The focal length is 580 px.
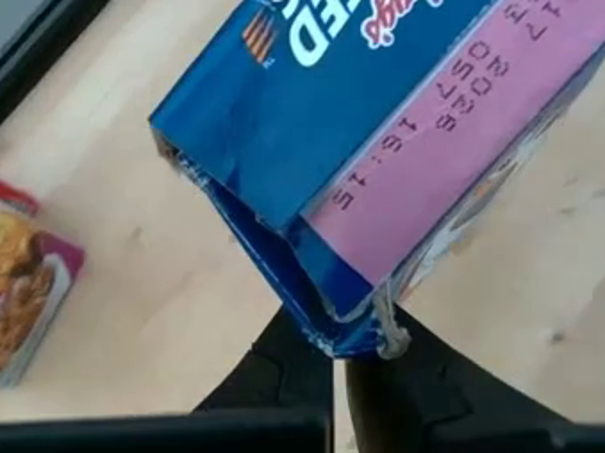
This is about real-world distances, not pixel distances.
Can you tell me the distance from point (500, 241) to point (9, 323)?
0.688ft

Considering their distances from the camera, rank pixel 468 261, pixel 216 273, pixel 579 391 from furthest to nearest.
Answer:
pixel 216 273 > pixel 468 261 > pixel 579 391

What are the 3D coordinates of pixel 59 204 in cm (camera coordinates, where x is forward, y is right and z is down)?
(29.8, -12.7, -1.2)

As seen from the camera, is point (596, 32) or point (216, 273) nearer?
point (596, 32)

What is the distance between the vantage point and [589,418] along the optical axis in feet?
0.676

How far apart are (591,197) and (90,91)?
0.845 ft

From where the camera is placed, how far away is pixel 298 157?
6.9 centimetres

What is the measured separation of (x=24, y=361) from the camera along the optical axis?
0.875 ft

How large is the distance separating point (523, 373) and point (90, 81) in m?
0.265

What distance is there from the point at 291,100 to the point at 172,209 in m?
0.219

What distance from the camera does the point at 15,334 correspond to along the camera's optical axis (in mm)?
255

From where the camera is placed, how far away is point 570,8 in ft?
0.214

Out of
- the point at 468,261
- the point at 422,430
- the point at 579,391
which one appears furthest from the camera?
the point at 468,261

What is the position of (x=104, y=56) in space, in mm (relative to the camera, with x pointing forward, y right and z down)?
(324, -114, -98)

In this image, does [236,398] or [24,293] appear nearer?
[236,398]

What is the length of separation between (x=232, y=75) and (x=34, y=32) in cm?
31.0

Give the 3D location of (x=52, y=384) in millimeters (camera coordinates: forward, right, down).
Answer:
(266, -116, 73)

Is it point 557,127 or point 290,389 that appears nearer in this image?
point 290,389

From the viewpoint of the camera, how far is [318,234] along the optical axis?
0.230 ft

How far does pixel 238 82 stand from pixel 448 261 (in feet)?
0.595

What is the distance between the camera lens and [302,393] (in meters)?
0.065

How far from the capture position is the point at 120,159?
0.974 feet

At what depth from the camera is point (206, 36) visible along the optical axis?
0.308 metres
